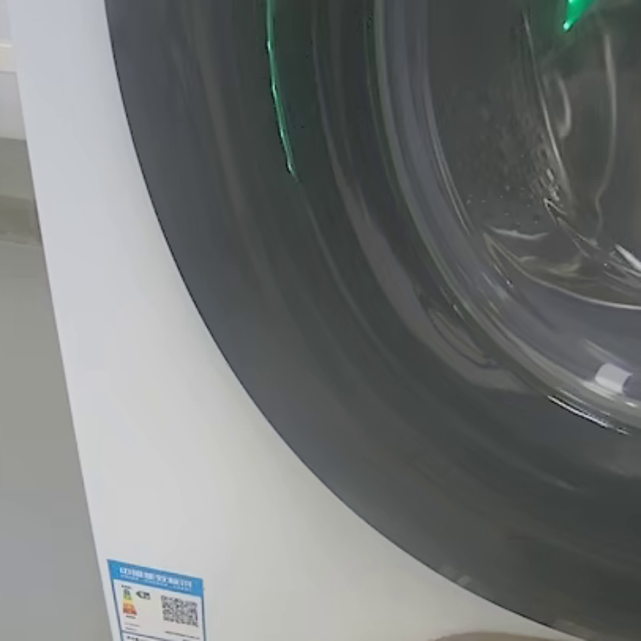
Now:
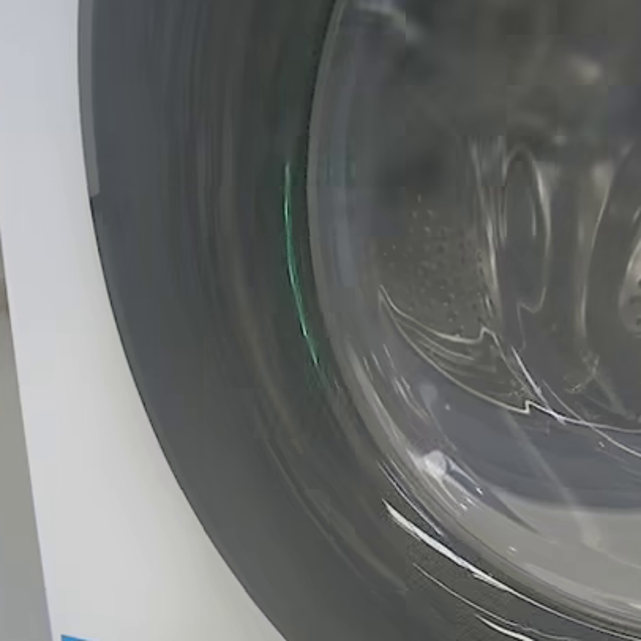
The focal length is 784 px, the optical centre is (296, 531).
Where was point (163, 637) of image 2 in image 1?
[214, 560]
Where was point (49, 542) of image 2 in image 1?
[91, 464]
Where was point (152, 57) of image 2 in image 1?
out of view
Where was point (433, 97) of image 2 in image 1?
out of view
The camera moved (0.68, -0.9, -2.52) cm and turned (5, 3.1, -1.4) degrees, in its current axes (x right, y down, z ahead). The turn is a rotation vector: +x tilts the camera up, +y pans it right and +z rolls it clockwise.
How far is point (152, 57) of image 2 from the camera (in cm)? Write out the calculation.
Same point in image 1: out of view, so can't triangulate
Depth ≈ 27.6 cm
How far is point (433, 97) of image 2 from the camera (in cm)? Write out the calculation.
Same point in image 1: out of view, so can't triangulate
Depth ≈ 31.9 cm
